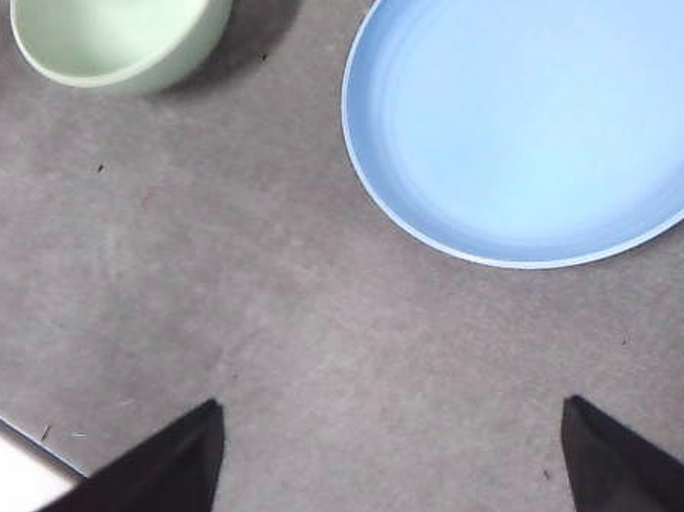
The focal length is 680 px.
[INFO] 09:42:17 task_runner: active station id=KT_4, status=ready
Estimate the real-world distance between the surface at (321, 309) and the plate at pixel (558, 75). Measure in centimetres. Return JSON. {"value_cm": 17.3}
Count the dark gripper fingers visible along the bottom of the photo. There are two dark gripper fingers.
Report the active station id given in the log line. KT_4
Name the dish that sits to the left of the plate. A light green bowl is to the left of the plate.
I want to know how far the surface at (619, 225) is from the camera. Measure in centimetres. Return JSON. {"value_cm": 30.6}
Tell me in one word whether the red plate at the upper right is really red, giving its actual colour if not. Blue
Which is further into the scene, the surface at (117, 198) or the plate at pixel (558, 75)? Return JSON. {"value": "surface at (117, 198)"}
